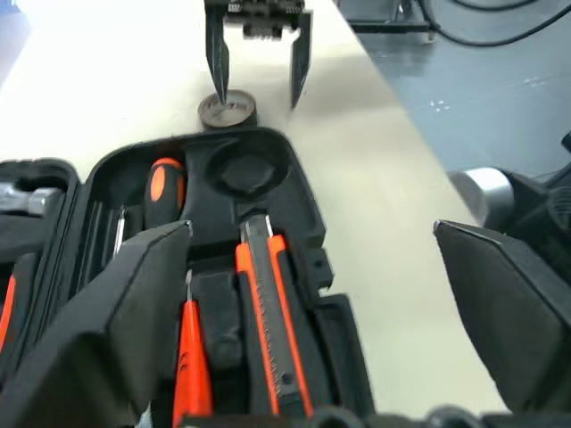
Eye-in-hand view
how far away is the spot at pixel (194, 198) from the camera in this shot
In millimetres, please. About 223 mm from the camera.
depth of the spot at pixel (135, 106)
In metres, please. Approximately 0.327 m.
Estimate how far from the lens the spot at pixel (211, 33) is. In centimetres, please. I'd say 27.1 cm.
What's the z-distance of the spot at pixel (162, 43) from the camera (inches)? Close to 15.8 in.
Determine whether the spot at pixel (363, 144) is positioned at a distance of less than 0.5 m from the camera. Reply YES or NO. YES
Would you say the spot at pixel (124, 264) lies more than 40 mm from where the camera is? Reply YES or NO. YES
